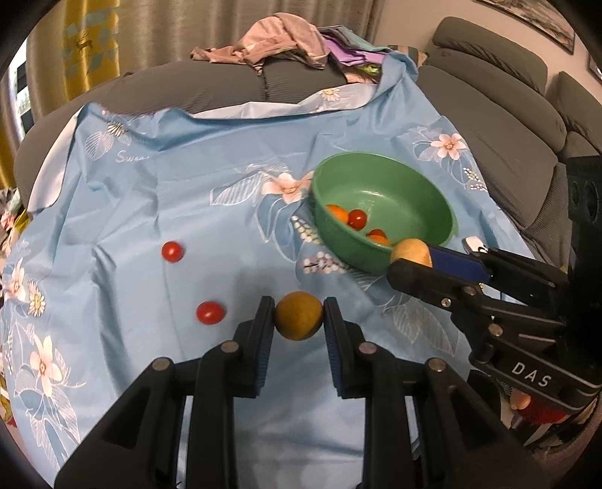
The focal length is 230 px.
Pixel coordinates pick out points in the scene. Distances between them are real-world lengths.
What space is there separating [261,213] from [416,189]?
25.0 centimetres

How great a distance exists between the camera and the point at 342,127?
0.520 m

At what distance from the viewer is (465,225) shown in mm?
404

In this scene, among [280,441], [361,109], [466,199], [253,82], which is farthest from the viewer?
[361,109]

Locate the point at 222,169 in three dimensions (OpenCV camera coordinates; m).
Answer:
(-0.146, -0.142, 0.393)

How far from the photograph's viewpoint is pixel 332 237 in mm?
268

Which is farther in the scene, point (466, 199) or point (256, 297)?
point (466, 199)

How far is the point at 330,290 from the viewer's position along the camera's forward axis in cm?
24.3

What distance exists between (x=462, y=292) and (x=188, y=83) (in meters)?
0.630

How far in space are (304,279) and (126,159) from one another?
0.487m

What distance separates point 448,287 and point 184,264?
27.9cm

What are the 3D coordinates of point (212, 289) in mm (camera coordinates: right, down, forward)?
(-105, 51, 250)

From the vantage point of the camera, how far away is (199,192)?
315 mm

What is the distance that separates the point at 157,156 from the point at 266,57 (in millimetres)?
408

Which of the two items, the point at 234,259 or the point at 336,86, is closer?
the point at 234,259

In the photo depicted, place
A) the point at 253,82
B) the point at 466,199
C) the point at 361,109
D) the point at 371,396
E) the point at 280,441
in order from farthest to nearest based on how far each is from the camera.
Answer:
the point at 361,109 → the point at 253,82 → the point at 466,199 → the point at 280,441 → the point at 371,396

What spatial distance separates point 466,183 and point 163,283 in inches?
27.63

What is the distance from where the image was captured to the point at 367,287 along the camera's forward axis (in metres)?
0.273

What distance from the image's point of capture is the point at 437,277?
0.098 metres

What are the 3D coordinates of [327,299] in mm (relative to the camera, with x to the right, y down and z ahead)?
(13, 27, 113)

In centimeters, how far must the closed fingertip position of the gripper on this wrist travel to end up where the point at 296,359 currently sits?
10.0

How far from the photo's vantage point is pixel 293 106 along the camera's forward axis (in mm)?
514

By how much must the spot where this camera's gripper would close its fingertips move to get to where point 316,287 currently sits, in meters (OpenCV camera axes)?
(0.016, 0.012, 0.122)

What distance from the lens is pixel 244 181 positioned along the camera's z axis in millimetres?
331

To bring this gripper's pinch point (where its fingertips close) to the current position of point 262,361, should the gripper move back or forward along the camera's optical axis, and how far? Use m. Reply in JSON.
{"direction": "back", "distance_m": 0.054}

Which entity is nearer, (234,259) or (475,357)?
(475,357)

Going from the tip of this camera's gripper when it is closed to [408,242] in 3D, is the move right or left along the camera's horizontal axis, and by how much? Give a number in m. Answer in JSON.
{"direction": "right", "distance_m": 0.061}
